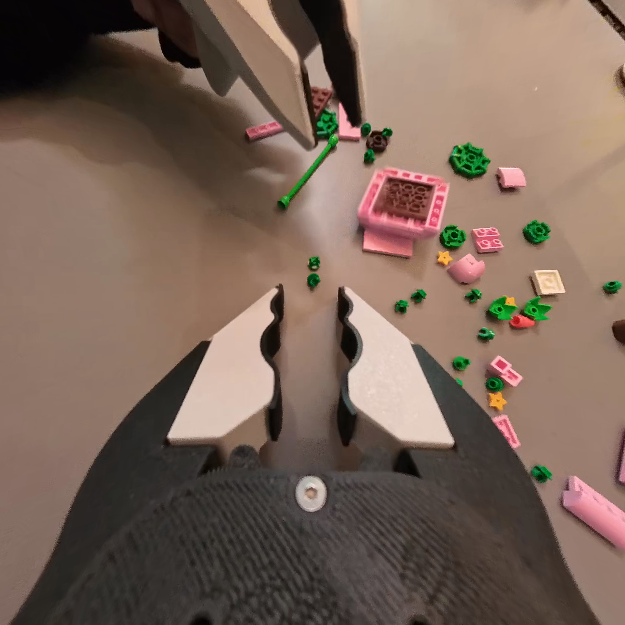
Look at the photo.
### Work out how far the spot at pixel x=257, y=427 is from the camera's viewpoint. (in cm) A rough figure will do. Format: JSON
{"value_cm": 7}

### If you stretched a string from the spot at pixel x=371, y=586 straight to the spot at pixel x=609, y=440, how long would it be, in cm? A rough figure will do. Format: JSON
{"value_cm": 19}

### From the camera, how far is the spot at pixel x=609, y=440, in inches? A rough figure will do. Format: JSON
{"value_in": 6}

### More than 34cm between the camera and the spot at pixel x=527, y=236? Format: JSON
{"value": false}

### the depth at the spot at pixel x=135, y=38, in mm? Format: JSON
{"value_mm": 208}

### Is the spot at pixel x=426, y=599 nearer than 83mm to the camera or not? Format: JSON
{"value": true}

